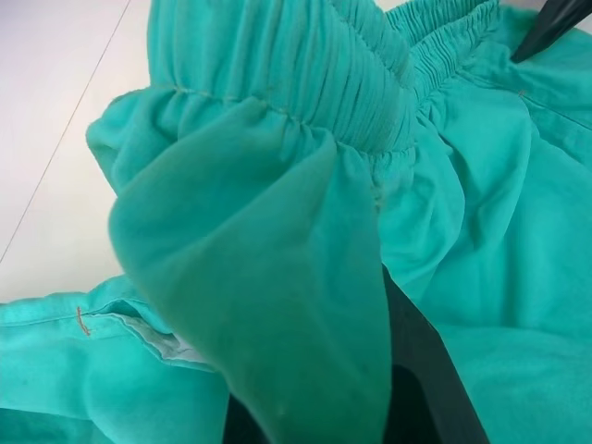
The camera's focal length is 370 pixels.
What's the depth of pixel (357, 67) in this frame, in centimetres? 7.6
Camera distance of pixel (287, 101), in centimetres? 7.0
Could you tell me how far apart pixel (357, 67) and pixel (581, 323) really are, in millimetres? 111
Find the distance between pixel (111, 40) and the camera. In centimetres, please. 30.1
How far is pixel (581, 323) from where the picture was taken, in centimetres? 11.7
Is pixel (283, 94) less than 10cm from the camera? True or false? True.
